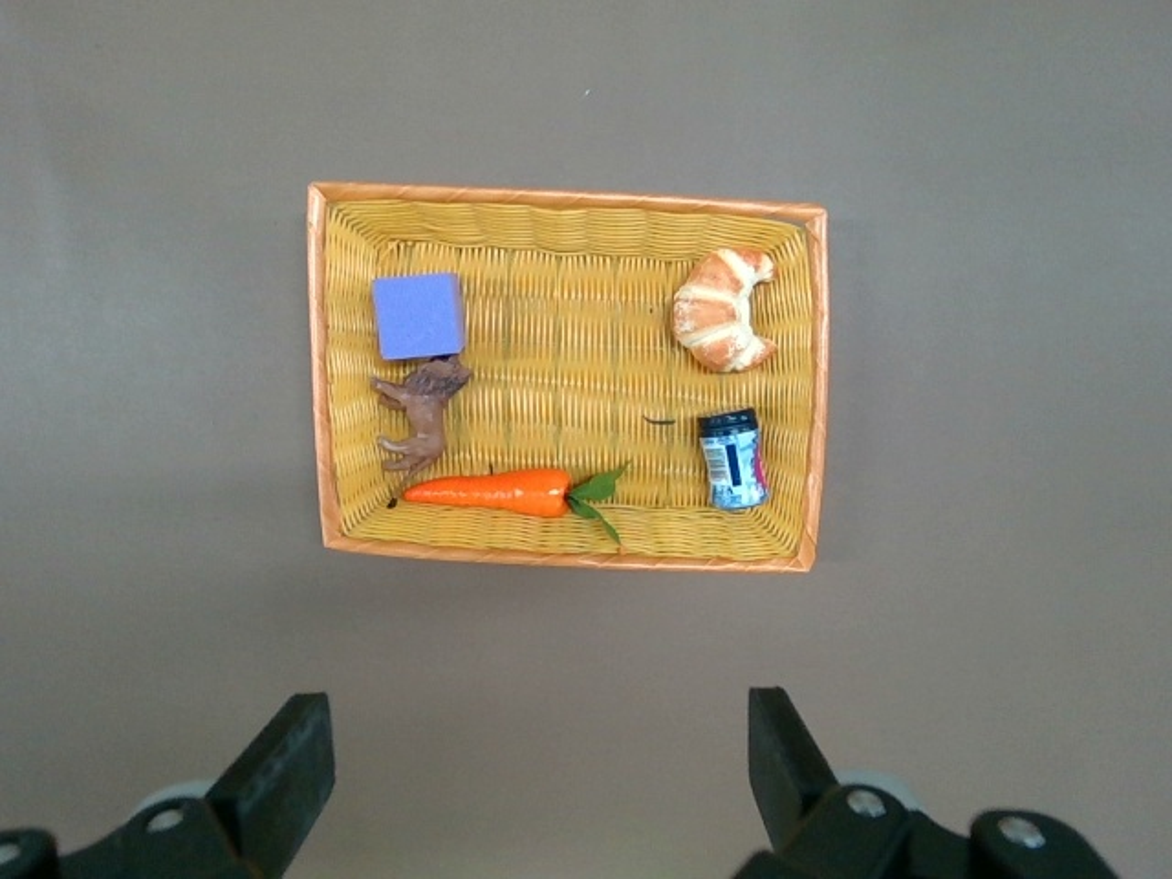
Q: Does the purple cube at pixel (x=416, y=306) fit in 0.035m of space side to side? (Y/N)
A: N
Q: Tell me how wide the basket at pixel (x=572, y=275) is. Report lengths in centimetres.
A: 39.5
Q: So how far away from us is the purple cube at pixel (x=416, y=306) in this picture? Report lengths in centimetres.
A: 53.3
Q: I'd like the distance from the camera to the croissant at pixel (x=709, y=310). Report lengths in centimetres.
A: 55.3
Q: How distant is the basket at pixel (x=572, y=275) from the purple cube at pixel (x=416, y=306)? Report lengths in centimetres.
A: 13.7
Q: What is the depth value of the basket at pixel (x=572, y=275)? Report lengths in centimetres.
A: 59.6
